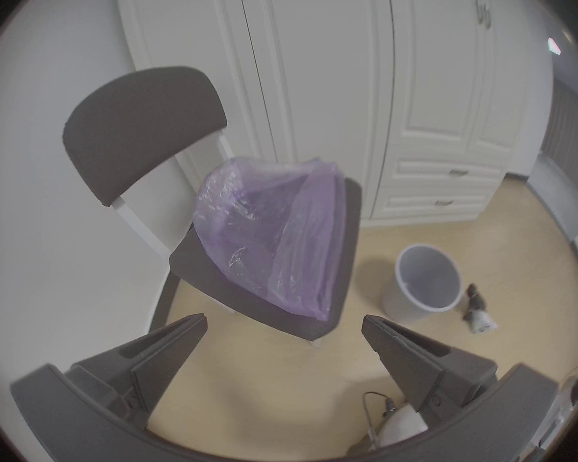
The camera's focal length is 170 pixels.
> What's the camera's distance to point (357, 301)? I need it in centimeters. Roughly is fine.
62 cm
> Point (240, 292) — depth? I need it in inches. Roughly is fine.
10 in
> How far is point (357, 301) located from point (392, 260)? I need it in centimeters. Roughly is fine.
27 cm
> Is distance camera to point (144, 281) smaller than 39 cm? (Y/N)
N
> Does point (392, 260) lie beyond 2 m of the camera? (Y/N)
N
